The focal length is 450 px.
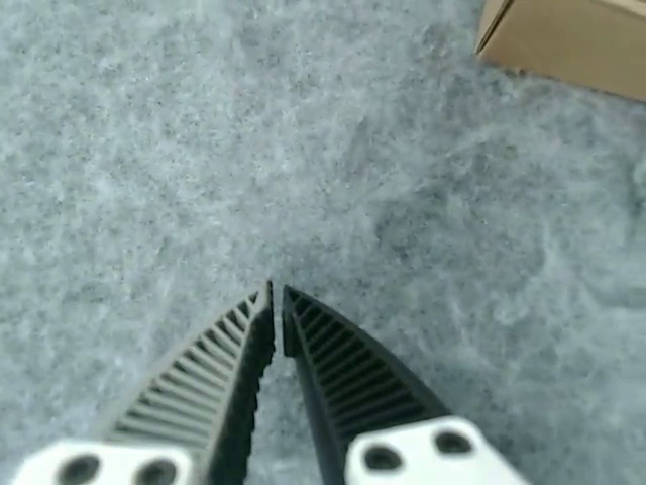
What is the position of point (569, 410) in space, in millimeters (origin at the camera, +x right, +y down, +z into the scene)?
(77, 52, 142)

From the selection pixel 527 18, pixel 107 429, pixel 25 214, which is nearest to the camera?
pixel 107 429

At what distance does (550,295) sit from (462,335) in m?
0.03

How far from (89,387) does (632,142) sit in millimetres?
196

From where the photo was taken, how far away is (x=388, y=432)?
0.07 metres

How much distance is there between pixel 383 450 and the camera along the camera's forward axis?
0.07 meters

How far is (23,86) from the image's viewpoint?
0.16m

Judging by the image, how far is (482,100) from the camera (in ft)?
0.52

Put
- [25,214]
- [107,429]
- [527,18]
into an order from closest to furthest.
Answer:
[107,429]
[527,18]
[25,214]

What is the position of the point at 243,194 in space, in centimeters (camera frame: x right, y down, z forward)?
(-2.6, -1.6, 15.4)

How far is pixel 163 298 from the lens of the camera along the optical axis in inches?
5.85

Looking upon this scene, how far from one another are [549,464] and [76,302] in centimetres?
15.7

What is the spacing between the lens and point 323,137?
0.16 metres

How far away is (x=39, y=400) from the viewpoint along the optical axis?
0.14 meters

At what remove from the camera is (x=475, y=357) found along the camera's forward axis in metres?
0.14

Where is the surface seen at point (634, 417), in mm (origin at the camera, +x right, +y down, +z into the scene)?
(97, 54, 141)

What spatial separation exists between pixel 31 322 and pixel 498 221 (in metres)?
0.16

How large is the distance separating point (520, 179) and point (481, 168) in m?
0.01

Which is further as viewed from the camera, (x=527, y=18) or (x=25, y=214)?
(x=25, y=214)

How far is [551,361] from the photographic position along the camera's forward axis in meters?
0.14

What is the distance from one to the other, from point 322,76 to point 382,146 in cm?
3.3
